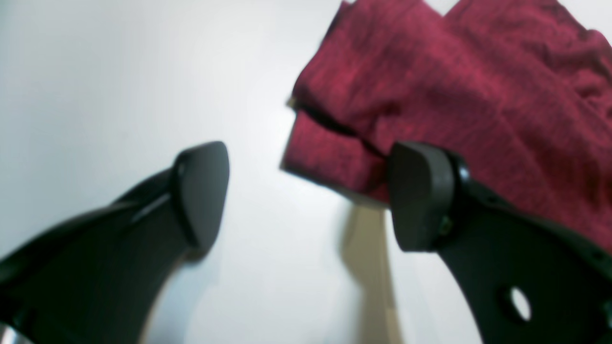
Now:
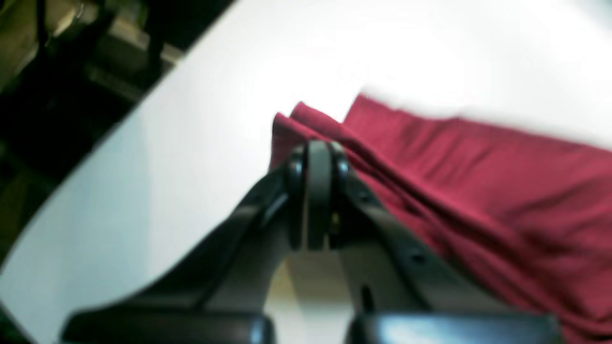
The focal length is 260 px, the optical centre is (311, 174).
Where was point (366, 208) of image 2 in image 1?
on the gripper
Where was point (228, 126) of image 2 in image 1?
[23, 71]
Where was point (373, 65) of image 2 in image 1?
out of view
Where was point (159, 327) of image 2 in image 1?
on the gripper
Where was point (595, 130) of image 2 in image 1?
out of view
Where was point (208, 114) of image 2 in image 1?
out of view
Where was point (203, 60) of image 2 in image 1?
out of view
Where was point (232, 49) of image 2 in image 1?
out of view
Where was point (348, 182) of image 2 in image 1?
on the gripper
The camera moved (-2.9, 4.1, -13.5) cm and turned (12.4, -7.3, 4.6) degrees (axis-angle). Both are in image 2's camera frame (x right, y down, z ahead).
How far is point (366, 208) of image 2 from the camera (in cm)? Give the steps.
Match in image 1: it moves with the camera, so can't triangulate
Depth by eye: about 8.1 cm
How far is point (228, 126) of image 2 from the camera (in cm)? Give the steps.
Match in image 1: (23, 71)
Lens distortion: too large to triangulate
Depth by eye: about 27.0 cm
